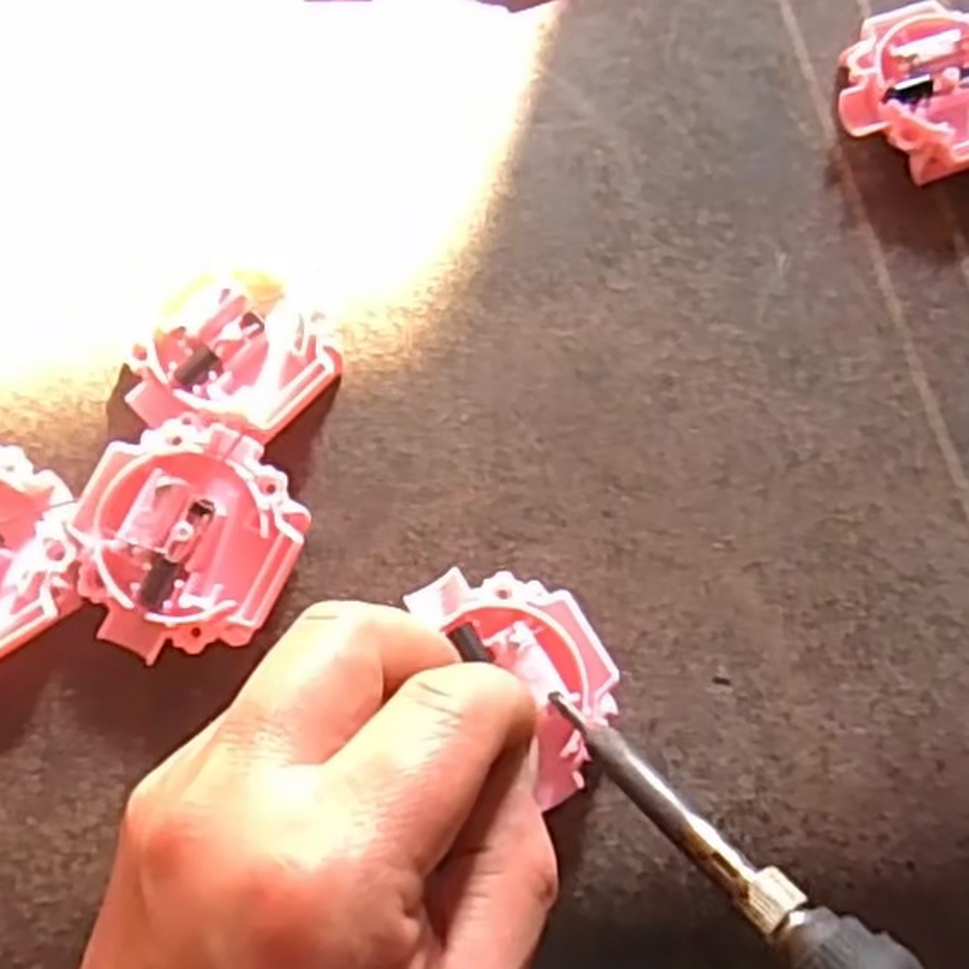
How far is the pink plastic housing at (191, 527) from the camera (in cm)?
25.7
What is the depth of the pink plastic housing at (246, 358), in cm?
27.5
